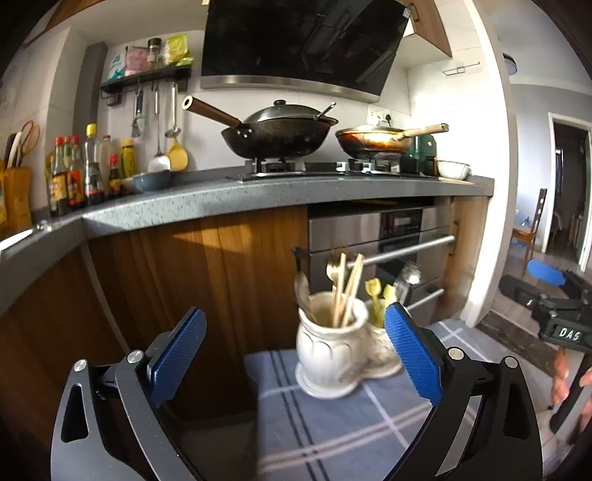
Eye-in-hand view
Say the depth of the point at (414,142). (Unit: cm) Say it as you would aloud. one hundred two centimetres
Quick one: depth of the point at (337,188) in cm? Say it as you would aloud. forty-five centimetres
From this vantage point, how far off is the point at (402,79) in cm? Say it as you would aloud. one hundred six centimetres
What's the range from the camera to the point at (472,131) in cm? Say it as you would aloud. eighty-one centimetres
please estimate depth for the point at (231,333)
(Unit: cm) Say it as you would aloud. forty-eight centimetres
